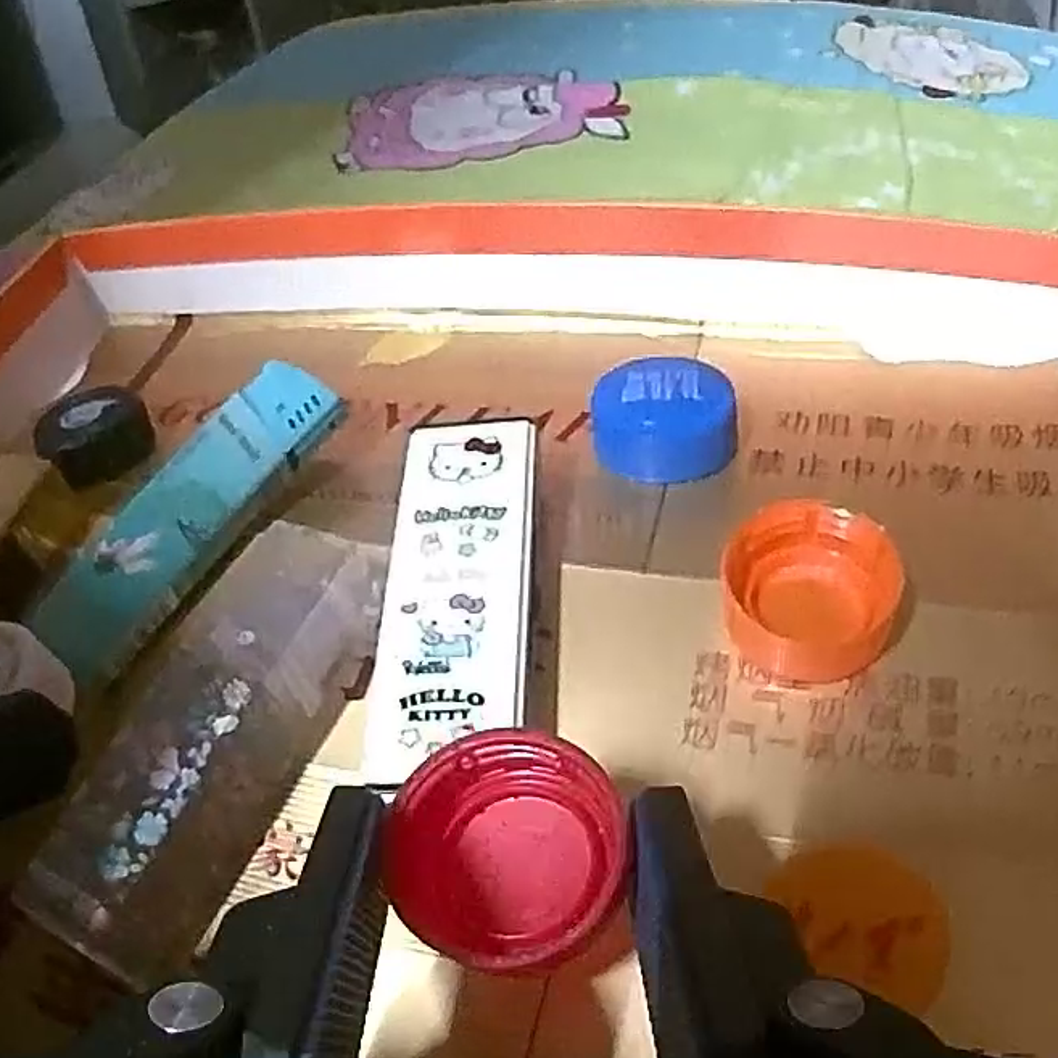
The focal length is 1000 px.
A box must be placed so both the red cap at (511, 867) and the orange cap at (817, 588) are to its left in the image. Which one should it sit just beside, the orange cap at (817, 588) or the red cap at (511, 867)?
The orange cap.

With two side-by-side cameras at this spot, which would have the bigger pixel offset between views: the blue cap at (664, 419) or the red cap at (511, 867)?
The red cap.

Someone faces the lens and wants the orange cap at (817, 588). Starting from the red cap at (511, 867), which way should they reach, their left or right?
Left.

A robot reported the red cap at (511, 867) as the more distant object compared with the blue cap at (664, 419). Was that report accurate?
No.

